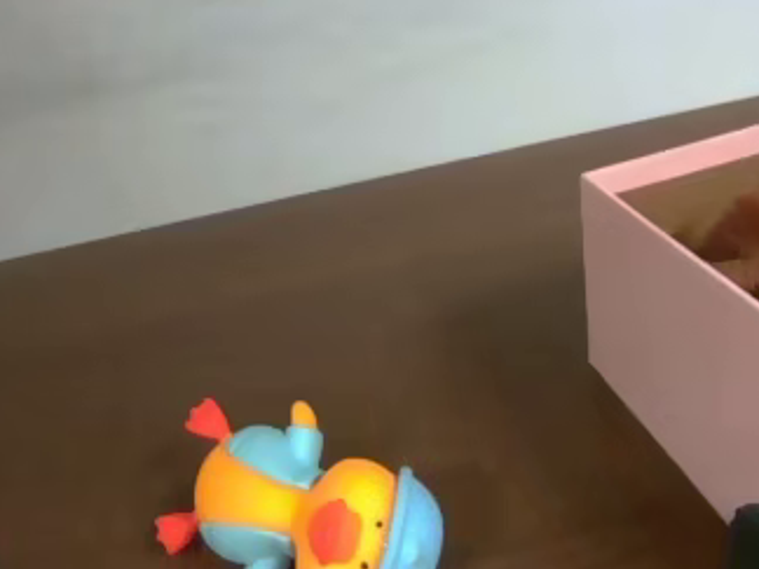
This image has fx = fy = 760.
> How far does the arm still need to advance before the fingertips are even with the orange-and-blue duck @ (308, 528) in cm? Answer in JSON.
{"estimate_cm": 13.5}
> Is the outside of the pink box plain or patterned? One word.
Plain
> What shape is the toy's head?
The toy's head is round.
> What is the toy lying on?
A dark brown surface
> Left of the end effector or right of it, where's the orange-and-blue duck @ (308, 528)? Answer in JSON.
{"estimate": "left"}
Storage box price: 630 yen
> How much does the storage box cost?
630 yen
